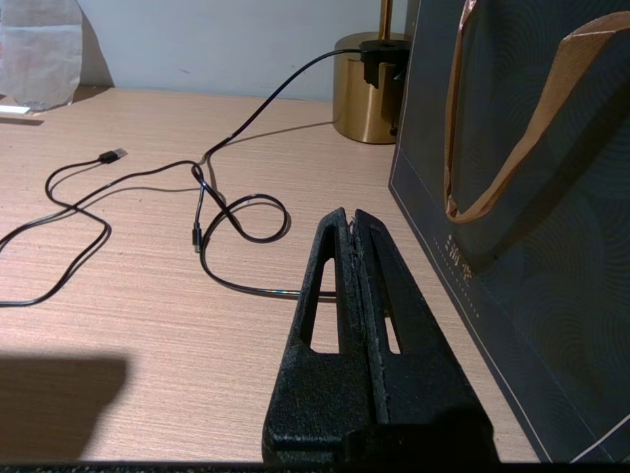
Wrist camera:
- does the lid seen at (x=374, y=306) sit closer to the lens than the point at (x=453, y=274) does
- No lid in view.
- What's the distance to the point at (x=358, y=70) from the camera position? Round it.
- About 50 centimetres.
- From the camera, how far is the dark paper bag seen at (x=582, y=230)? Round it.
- About 21 centimetres.
